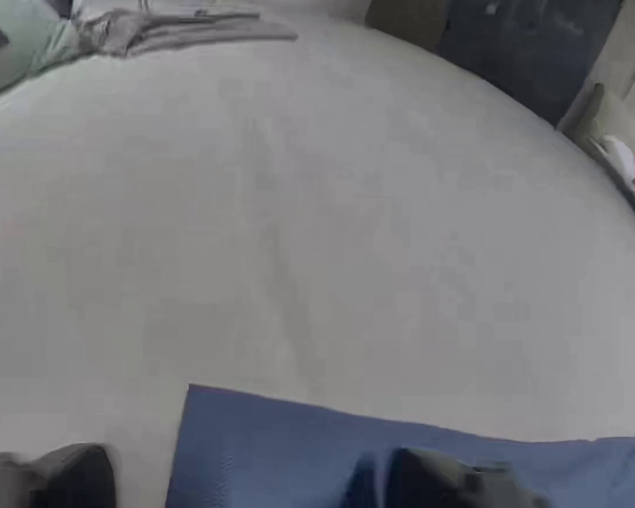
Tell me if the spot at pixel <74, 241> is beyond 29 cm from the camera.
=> no
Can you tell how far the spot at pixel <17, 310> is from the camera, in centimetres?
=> 10.7 cm
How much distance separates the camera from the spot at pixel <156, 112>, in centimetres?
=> 23.8 cm
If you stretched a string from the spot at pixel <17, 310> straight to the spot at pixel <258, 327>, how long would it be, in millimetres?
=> 117 mm
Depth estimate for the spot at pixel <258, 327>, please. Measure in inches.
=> 5.6 in
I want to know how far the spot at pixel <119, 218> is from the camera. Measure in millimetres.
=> 158 mm
